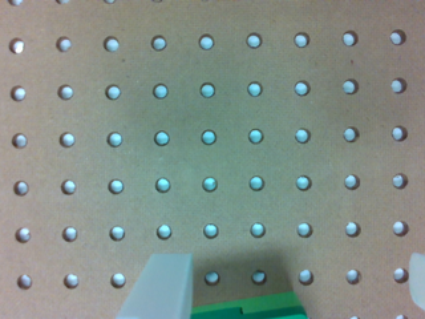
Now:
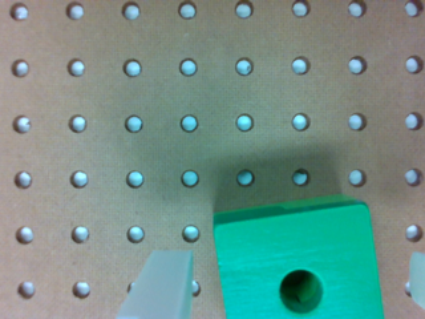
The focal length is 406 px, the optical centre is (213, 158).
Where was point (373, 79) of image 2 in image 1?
[317, 194]
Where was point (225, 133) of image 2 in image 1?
[194, 240]
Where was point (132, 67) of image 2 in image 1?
[115, 184]
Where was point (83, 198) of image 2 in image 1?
[74, 297]
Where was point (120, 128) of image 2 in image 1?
[105, 237]
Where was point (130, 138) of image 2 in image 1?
[114, 246]
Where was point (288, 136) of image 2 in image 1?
[248, 242]
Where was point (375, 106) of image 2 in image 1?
[319, 217]
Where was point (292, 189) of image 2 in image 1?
[252, 287]
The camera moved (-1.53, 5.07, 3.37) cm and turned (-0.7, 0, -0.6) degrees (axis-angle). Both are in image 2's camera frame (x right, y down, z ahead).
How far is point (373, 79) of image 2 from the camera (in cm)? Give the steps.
Same point in image 1: (317, 194)
Lens distortion: small
Without the rotation = (317, 194) rotated by (0.7, 0, 0.6) degrees = (317, 190)
Shift in y = 190 − 79 = 111 px
Pixels from centre = 190 − 158 = 32 px
Depth = (focal length × move down − pixels from centre × move ahead) / shift = (406 × 5.07 − 32 × 3.37) / 111 = (2058.42 − 107.84) / 111 = 1950.58 / 111 = 17.6 cm
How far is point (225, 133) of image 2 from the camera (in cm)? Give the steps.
Same point in image 1: (194, 240)
Lens distortion: small
Without the rotation = (194, 240) rotated by (0.7, 0, 0.6) degrees = (193, 235)
Shift in y = 235 − 133 = 102 px
Pixels from centre = 235 − 158 = 77 px
Depth = (focal length × move down − pixels from centre × move ahead) / shift = (406 × 5.07 − 77 × 3.37) / 102 = (2058.42 − 259.49) / 102 = 1798.93 / 102 = 17.6 cm
